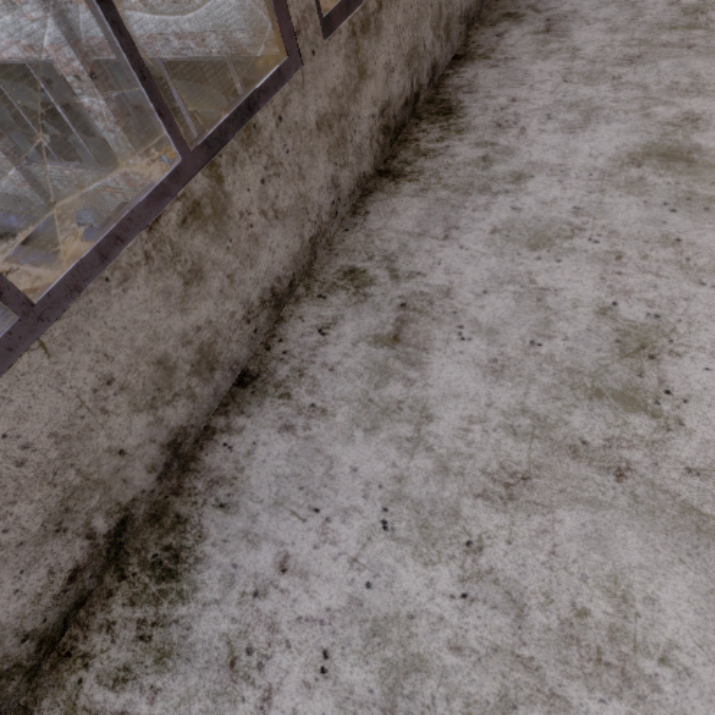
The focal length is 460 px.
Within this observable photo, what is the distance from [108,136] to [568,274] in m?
8.83

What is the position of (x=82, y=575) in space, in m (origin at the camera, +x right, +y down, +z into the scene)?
(-0.94, 0.75, 1.59)

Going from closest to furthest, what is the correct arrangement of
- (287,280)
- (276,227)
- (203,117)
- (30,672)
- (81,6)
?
(30,672) < (276,227) < (287,280) < (81,6) < (203,117)

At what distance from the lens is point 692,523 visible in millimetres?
1401

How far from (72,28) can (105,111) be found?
45.8 inches

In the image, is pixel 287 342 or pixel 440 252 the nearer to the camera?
pixel 287 342

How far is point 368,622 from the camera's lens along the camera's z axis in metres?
1.43

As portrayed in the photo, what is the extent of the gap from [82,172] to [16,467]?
422 inches

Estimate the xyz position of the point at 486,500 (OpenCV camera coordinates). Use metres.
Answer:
(0.44, 0.48, 1.56)

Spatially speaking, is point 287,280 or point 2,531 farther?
point 287,280

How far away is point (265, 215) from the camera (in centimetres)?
199

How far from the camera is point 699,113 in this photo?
252 cm

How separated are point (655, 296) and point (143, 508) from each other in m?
2.21

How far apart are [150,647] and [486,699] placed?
3.44 ft

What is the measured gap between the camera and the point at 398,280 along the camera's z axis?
224 cm

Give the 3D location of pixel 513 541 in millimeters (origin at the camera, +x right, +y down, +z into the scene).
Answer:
(499, 585, 1472)

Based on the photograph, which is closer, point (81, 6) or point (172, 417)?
point (172, 417)

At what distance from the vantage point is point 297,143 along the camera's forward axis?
207 centimetres

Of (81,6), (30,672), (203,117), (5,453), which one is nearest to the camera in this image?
(5,453)

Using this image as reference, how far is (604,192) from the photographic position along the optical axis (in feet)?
7.58

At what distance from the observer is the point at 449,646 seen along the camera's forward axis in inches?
53.0

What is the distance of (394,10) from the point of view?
2548 millimetres

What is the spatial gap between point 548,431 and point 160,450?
4.75 ft
